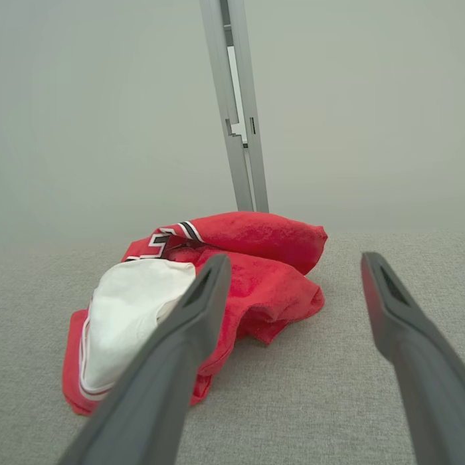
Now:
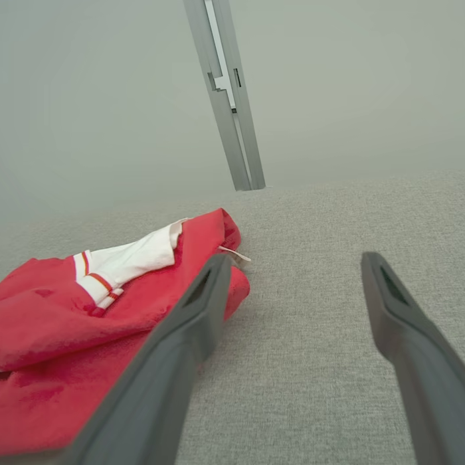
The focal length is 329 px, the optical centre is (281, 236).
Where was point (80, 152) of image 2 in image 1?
[95, 180]
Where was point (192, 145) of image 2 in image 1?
[203, 182]
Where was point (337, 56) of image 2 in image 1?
[347, 113]
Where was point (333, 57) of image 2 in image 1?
[342, 114]
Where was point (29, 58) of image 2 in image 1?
[59, 91]
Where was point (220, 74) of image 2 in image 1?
[236, 121]
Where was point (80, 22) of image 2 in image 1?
[111, 64]
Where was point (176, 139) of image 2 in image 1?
[189, 176]
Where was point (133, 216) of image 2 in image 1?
hidden
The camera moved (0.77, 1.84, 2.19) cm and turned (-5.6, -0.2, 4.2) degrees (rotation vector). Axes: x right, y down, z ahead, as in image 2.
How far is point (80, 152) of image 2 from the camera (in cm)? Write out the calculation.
Match in image 1: (95, 180)
Lens distortion: small
With the camera's turn undone = (95, 180) rotated by (5.6, 0.2, -4.2) degrees = (88, 161)
Disparity in y = 161 - 152 = 9 px, too small to triangulate
Depth by eye: about 77.5 cm
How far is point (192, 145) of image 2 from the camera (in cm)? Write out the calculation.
Match in image 1: (203, 182)
Lens distortion: small
With the camera's turn undone = (203, 182) rotated by (5.6, 0.2, -4.2) degrees = (198, 154)
Disparity in y = 154 - 145 = 9 px, too small to triangulate
Depth by eye: about 74.3 cm
